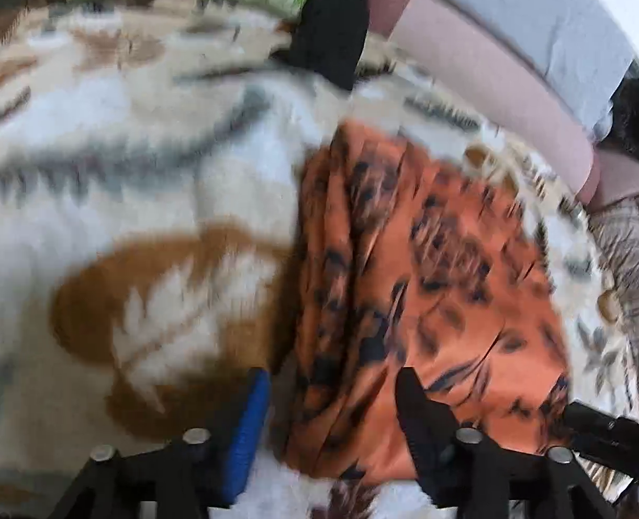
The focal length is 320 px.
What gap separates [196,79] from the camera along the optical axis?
262 millimetres

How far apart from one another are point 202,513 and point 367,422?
76 millimetres

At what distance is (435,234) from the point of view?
19.1cm

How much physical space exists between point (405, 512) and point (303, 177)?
238 mm

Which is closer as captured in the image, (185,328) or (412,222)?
(185,328)

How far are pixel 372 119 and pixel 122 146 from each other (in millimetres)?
288

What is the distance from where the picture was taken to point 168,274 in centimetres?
15.2

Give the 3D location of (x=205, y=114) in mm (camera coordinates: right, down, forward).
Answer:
(-87, -113, 219)

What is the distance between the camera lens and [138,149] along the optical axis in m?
0.189

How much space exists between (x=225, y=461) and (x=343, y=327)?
89 mm

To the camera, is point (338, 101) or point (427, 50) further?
point (427, 50)

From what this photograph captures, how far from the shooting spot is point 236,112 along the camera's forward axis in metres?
0.216

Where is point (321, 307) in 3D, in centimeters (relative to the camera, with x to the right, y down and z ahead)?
(0.1, 2.3, 15.1)

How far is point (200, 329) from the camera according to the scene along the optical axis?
143mm

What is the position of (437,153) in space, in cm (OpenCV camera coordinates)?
(15.7, -14.6, 39.8)

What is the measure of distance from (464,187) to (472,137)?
1.080 feet

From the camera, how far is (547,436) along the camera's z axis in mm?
141

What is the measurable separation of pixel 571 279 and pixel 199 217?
0.564 meters

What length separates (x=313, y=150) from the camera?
0.857 ft

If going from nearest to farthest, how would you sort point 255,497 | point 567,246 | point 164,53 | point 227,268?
point 255,497 < point 227,268 < point 164,53 < point 567,246

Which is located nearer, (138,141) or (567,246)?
(138,141)

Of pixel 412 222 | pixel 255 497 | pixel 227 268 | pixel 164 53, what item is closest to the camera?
pixel 255 497

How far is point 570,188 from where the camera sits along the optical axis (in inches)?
25.11
